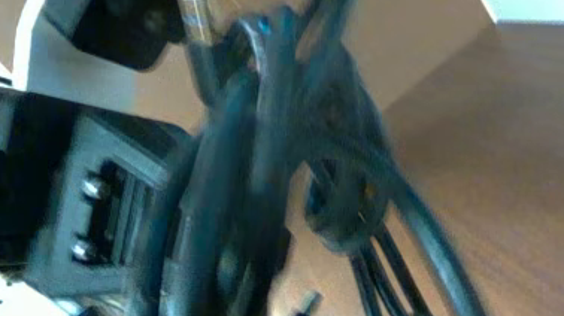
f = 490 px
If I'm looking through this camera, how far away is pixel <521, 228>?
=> About 21.8 inches.
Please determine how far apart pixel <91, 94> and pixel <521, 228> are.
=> About 19.9 inches.
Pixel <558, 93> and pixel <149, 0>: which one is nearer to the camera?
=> Pixel <149, 0>.
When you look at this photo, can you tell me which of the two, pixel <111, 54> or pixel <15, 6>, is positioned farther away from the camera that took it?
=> Pixel <15, 6>.
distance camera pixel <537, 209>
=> About 22.2 inches.
